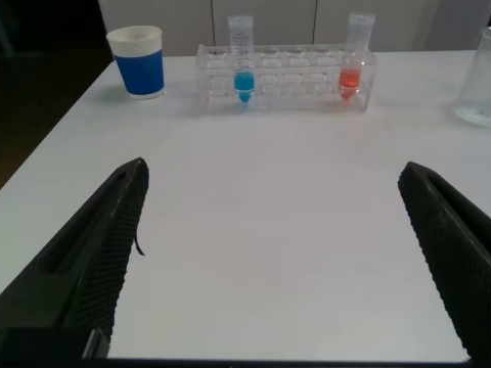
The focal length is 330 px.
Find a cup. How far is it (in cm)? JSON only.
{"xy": [136, 41], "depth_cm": 44.5}
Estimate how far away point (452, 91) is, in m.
0.508
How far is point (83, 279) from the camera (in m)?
0.074
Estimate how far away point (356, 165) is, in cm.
37.3
